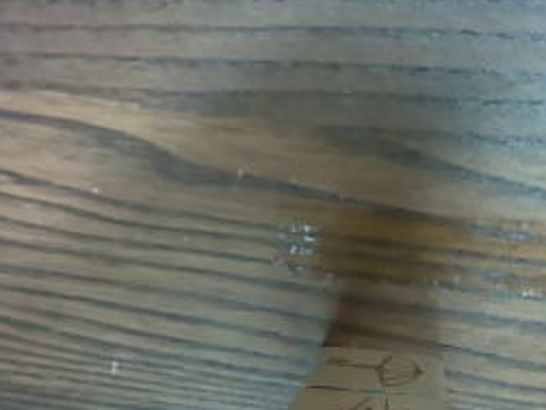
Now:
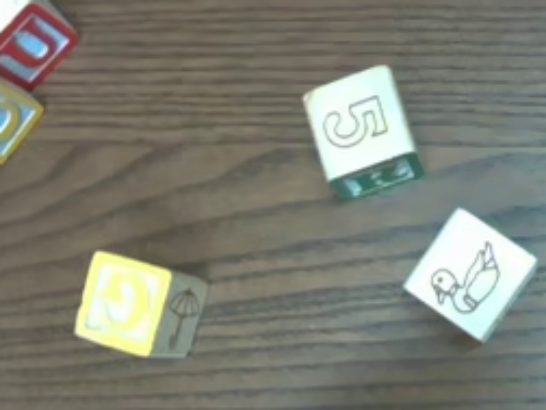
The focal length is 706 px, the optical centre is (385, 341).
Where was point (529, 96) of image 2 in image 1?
out of view
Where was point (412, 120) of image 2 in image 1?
out of view
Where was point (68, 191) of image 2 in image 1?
out of view
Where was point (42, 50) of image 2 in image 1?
out of view
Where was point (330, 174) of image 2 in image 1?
out of view
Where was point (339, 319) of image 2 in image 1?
out of view
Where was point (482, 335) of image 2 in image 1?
out of view
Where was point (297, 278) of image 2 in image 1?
out of view
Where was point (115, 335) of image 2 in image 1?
out of view
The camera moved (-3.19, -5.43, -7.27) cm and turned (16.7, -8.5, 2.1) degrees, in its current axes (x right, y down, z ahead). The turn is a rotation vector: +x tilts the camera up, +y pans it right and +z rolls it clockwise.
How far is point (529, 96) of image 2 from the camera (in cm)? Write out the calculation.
In image 1: out of view, so can't triangulate
Depth by eye ≈ 24.3 cm
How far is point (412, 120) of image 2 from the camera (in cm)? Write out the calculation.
In image 1: out of view, so can't triangulate
Depth by eye ≈ 25.0 cm
